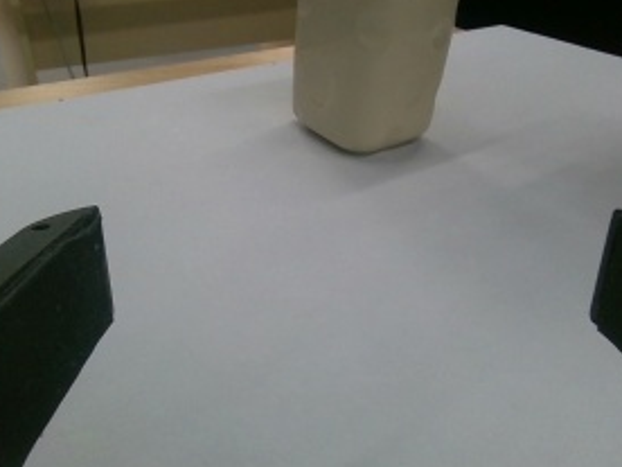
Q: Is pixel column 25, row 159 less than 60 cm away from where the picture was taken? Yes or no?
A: yes
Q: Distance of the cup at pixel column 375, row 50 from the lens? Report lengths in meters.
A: 0.277 m
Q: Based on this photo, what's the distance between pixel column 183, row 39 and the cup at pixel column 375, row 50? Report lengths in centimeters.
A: 149.5 cm
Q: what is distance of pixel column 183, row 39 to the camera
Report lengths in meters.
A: 1.592 m
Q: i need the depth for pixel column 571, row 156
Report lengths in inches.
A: 13.7 in
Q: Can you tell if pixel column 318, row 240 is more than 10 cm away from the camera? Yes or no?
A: yes
